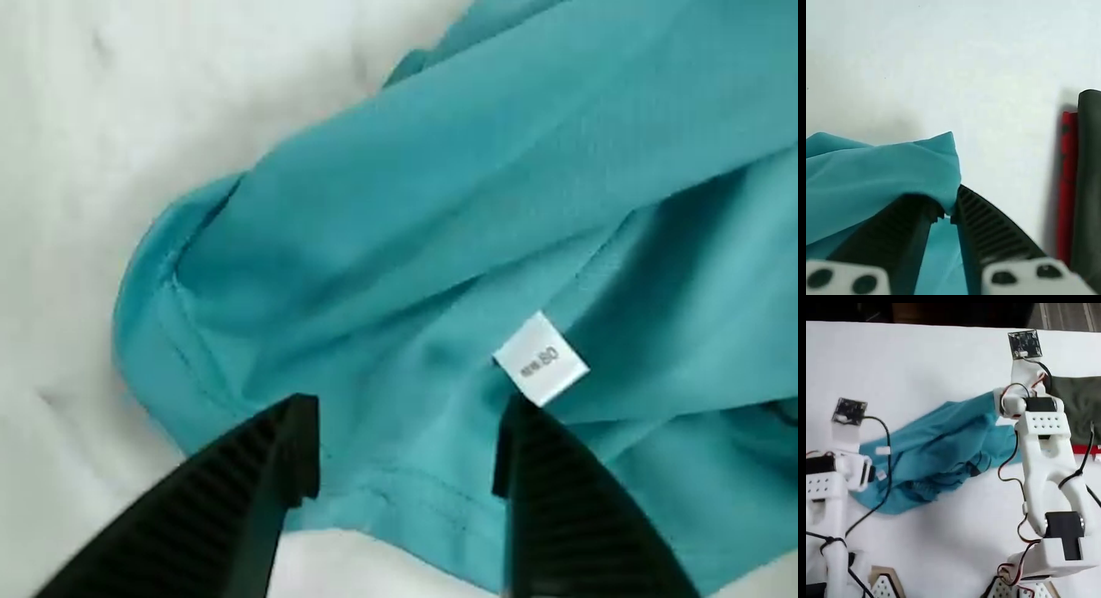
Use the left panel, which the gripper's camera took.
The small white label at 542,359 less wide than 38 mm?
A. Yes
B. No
A.

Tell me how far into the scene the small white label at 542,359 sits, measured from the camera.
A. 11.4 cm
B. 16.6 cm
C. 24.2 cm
B.

